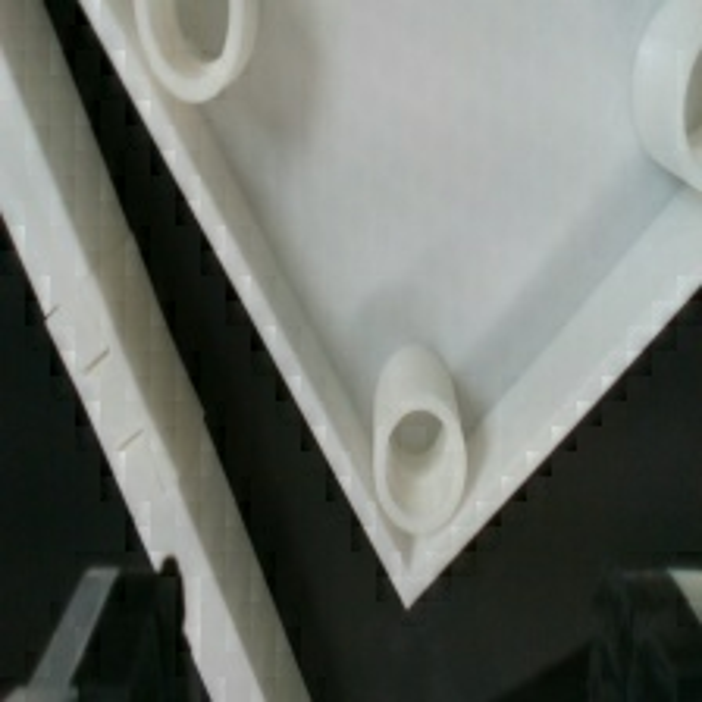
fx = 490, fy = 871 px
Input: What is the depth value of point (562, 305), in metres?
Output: 0.190 m
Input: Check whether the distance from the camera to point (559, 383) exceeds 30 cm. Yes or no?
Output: no
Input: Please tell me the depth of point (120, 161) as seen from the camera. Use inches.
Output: 7.4 in
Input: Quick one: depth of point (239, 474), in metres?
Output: 0.214 m
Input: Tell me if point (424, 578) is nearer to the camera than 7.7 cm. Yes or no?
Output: no
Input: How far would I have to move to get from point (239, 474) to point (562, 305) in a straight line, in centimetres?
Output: 13.7 cm
